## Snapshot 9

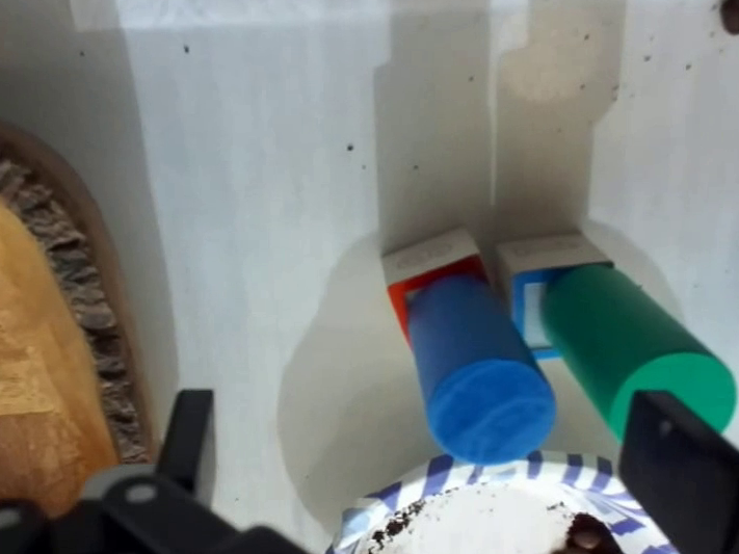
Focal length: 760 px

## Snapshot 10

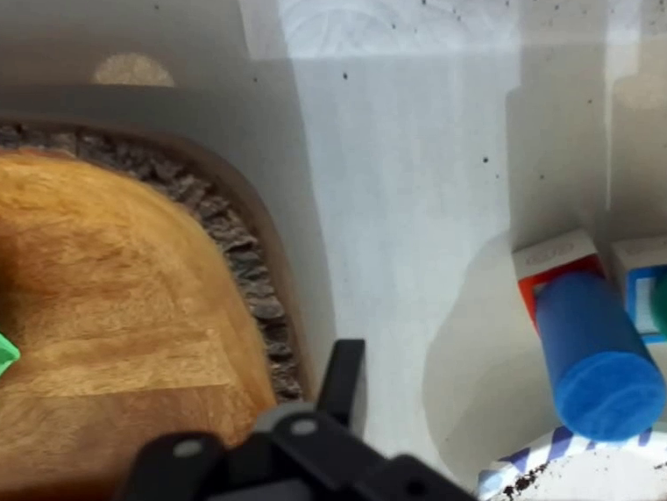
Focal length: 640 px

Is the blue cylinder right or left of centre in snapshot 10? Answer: Right.
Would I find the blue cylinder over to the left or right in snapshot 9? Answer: Right.
